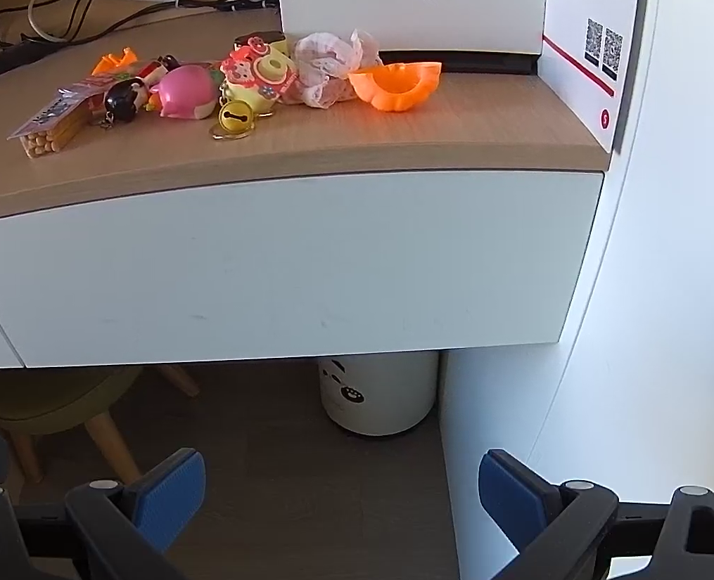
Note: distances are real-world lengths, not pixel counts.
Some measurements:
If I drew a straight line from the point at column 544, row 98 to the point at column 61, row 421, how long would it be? 31.5 in
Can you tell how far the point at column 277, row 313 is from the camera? 14.6 in
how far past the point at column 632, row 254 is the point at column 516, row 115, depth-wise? 1.7 in
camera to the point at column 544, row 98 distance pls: 13.7 in
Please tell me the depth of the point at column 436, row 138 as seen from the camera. 11.6 in
